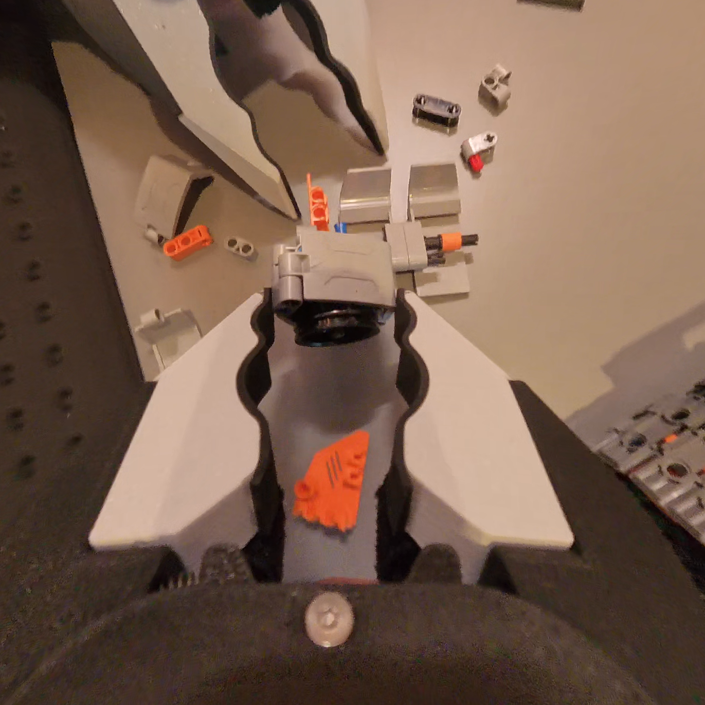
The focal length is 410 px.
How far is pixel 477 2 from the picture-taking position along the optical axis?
0.676 feet

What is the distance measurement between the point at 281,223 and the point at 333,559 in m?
0.155

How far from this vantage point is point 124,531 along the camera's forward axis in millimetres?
62

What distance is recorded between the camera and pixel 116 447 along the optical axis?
2.94 inches

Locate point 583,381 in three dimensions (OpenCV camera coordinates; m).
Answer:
(0.096, 0.012, 0.178)

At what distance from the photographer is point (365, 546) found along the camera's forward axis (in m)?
0.178

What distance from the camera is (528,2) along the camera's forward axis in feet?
0.668

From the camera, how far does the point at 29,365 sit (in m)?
0.181

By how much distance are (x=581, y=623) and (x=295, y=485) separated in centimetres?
13.3

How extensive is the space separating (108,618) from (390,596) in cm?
3.4

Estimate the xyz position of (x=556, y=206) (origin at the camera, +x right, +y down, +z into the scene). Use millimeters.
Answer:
(92, -67, 189)

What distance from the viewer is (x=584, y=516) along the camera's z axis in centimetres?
6.9

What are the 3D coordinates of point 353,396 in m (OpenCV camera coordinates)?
(0.000, 0.019, 0.186)

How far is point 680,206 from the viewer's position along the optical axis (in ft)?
0.603

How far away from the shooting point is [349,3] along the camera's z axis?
0.497 feet

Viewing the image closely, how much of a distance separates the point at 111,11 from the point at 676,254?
0.772 feet

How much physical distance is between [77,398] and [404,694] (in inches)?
7.24
